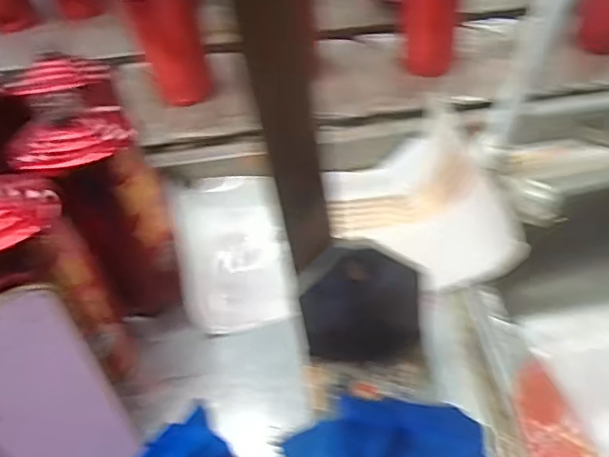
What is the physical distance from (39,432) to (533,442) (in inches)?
13.45

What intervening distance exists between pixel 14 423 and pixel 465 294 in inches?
13.74

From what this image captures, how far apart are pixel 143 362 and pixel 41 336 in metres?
0.121

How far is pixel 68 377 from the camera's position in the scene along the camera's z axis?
1.318ft

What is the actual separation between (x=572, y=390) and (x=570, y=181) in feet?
0.837

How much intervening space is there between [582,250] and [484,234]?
0.506 ft

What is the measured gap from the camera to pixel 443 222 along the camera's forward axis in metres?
0.526

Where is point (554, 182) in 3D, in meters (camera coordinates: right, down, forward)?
(0.271, -0.049, 0.562)

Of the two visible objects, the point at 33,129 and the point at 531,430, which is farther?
the point at 33,129

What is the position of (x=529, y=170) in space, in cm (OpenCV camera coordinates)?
(24.4, -6.2, 56.4)

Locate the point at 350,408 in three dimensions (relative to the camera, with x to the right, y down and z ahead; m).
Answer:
(0.038, 0.135, 0.408)

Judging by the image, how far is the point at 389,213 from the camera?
1.739ft

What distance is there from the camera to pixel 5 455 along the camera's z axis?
38.6cm

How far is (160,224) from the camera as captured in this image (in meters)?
0.473

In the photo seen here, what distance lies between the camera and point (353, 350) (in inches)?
17.35

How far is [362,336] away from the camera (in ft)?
1.421

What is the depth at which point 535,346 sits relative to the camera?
0.428 meters

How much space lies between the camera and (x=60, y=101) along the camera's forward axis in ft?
1.356

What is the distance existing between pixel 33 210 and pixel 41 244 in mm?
22
